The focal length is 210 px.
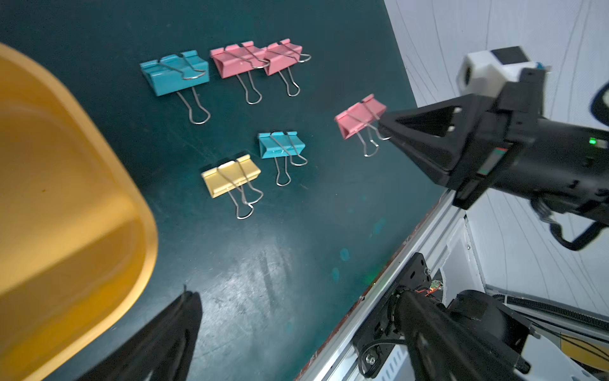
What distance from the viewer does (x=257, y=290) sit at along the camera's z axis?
0.759ft

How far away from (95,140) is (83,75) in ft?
0.281

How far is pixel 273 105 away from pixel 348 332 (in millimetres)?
294

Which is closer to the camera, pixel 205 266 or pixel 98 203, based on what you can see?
pixel 98 203

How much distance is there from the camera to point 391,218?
0.355 meters

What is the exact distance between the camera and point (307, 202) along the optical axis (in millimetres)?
269

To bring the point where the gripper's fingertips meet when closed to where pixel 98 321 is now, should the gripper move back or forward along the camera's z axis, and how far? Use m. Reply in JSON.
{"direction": "forward", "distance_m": 0.023}

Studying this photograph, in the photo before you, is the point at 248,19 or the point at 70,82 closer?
the point at 70,82

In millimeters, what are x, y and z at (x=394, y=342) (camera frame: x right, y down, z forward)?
(136, 215, 311)

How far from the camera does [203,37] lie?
0.211 metres

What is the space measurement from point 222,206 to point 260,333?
0.447ft

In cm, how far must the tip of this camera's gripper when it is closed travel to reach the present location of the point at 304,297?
18.4

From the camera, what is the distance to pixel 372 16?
0.351m

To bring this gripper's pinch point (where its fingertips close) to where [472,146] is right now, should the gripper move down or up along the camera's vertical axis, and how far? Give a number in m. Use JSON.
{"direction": "up", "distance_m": 0.076}

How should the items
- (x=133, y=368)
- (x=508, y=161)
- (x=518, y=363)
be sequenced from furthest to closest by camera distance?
(x=518, y=363) → (x=508, y=161) → (x=133, y=368)

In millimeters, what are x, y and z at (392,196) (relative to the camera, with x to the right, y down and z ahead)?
(153, 18, 359)

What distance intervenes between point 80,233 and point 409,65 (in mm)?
521

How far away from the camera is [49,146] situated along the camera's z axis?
15.2 cm

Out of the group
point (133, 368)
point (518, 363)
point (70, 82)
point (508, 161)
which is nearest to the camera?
point (133, 368)

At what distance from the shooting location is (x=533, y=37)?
30.2cm

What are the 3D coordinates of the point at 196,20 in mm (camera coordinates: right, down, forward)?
(-103, -150, 209)

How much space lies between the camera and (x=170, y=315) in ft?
0.262

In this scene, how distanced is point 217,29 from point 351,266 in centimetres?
31.5

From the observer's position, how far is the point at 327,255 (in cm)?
28.3

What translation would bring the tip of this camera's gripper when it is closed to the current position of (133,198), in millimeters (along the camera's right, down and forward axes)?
(-102, -42, 34)
